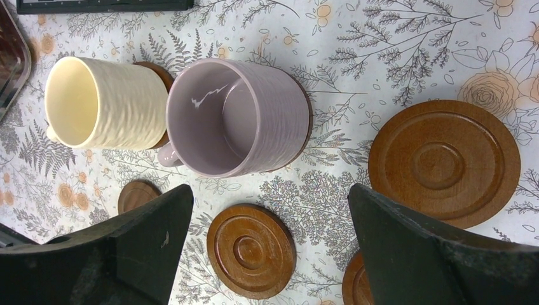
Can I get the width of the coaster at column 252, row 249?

~107 mm.

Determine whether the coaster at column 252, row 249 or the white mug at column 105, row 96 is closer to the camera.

The white mug.

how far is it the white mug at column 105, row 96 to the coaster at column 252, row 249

~217 mm.

